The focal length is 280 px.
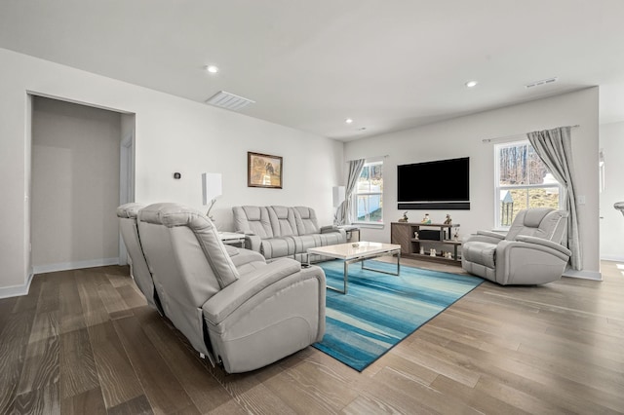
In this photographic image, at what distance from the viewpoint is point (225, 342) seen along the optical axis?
1.45 meters

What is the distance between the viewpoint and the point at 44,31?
2.69 m

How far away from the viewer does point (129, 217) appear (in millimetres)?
2051

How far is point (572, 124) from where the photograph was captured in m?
4.04

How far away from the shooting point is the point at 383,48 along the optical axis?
292cm

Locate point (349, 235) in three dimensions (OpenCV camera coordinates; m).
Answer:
(0.80, 0.59, 5.88)

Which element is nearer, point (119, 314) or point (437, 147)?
point (119, 314)

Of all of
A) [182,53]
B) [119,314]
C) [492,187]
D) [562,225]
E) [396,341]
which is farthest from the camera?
[492,187]

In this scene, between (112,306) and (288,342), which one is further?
(112,306)

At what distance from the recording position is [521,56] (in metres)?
3.09

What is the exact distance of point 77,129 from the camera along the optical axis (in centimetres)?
441

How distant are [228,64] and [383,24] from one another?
181 centimetres

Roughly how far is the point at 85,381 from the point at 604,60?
5577 mm

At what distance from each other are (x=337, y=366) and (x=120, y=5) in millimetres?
3265

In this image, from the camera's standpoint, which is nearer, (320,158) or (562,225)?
(562,225)

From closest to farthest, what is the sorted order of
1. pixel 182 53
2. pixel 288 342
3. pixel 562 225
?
pixel 288 342 → pixel 182 53 → pixel 562 225

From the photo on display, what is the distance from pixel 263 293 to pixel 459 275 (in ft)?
11.4

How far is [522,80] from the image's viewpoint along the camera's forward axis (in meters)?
3.65

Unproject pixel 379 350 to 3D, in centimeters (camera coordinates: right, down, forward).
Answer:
(47, 98, 190)

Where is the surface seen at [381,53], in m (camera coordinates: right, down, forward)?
(0.76, -1.69, 3.01)

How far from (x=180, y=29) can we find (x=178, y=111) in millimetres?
1873

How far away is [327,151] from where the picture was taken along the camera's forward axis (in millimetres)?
6762

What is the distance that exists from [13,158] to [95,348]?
2606 mm
